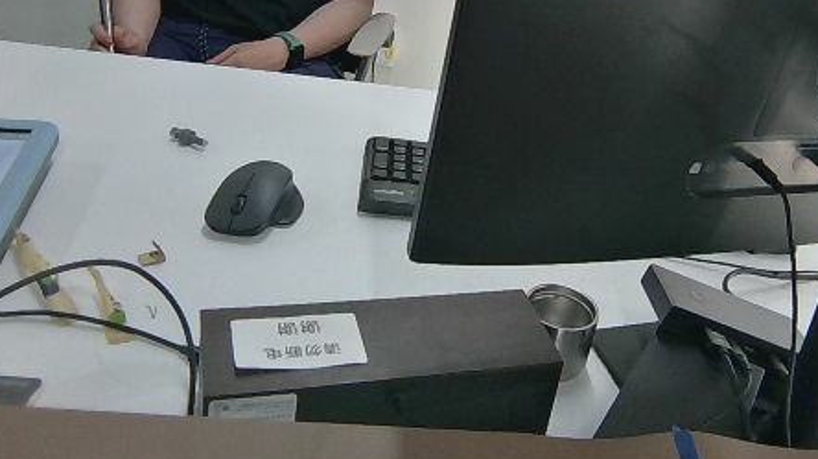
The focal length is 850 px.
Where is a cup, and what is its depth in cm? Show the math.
Location: (568, 314)
Endpoints: (555, 285), (585, 360)
Span in the image = √((585 − 555)² + (360 − 285)²) = 81 px
Actual span ≈ 6.2 cm
Distance from the camera = focal length × actual span / span in the image = 850 × 6.2 / 81 = 65.1 cm
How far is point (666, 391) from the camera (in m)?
0.593
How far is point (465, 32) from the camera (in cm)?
44.4
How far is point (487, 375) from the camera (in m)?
0.544
